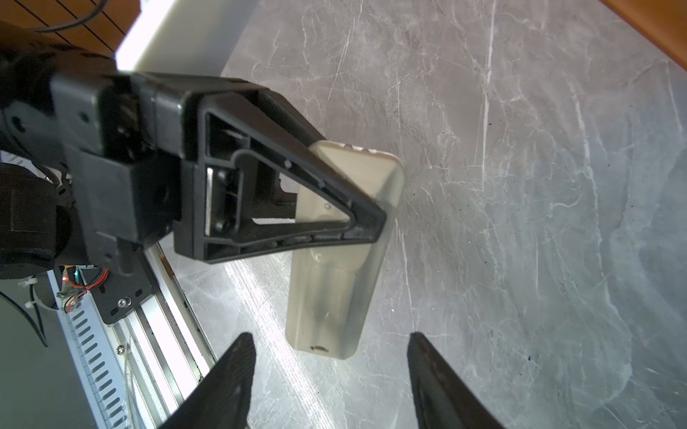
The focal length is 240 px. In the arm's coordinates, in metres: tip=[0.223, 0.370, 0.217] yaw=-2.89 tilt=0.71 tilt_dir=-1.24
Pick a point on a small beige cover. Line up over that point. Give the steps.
Small beige cover: pixel (335, 273)
Going straight down, the gripper lands at: (337, 322)
Gap right in the image ≈ 0.000 m
Gap up in the image ≈ 0.026 m
Image right, in the arm's axes = (cos(yaw), sin(yaw)) = (cos(-2.89), sin(-2.89)) = (-0.969, -0.249)
Image up, in the arm's axes = (-sin(yaw), cos(yaw)) = (0.249, -0.969)
Move = gap right * image right + gap up * image up = 0.000 * (-0.969, -0.249) + 0.026 * (0.249, -0.969) = (0.006, -0.025) m
New position = tip + move = (0.223, 0.370) + (0.006, -0.025) = (0.229, 0.345) m
Distance to move = sqrt(0.006^2 + (-0.025)^2) = 0.026 m
Lined up before the move (within 0.02 m)? 0.026 >= 0.02, so no
